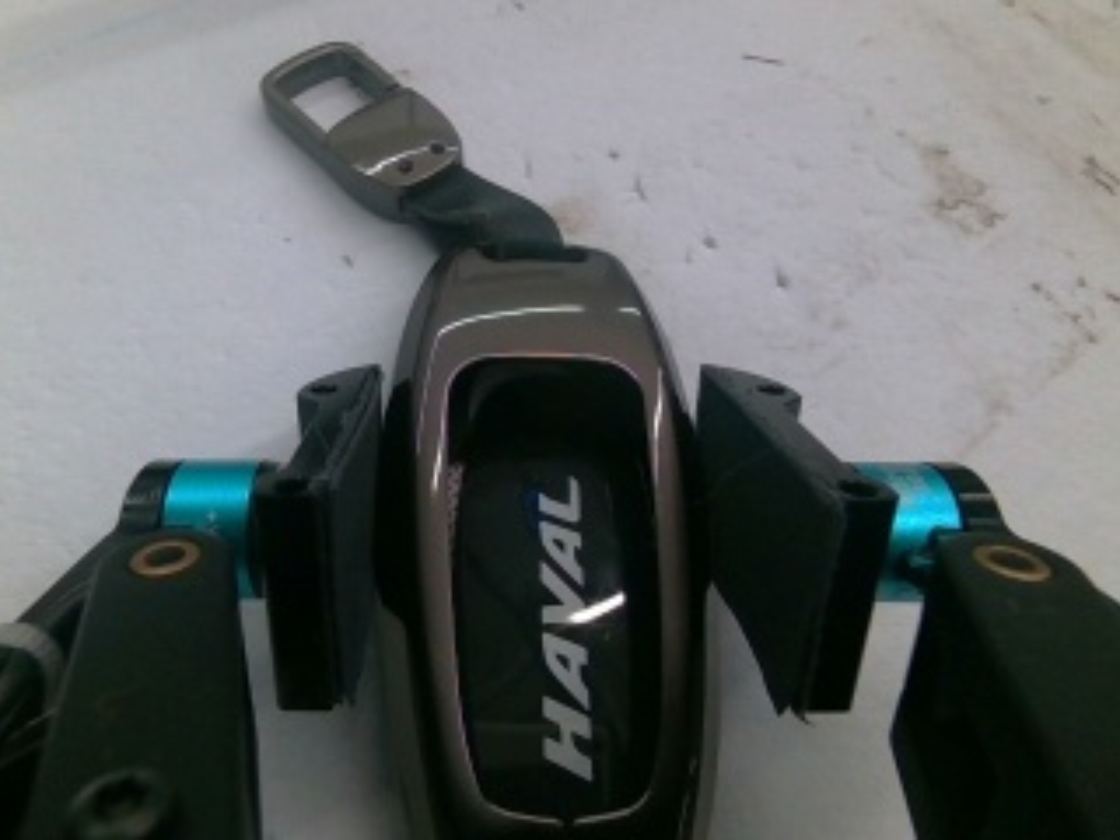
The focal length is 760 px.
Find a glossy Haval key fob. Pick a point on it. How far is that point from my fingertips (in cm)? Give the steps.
Where the fingertips would meet: at (542, 463), depth ≈ 11.2 cm
Glossy Haval key fob: at (540, 582), depth ≈ 8.5 cm
Ahead = object depth - fingertip depth = 8.5 - 11.2 = -2.7 cm
Right of the fingertips ≈ -0.3 cm
Down from the fingertips ≈ 1.2 cm
Total distance = √(ahead² + right² + down²) = √((-2.7)² + (-0.3)² + 1.2²) = 3.0 cm
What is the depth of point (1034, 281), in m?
0.134
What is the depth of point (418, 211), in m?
0.129
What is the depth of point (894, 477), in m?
0.078
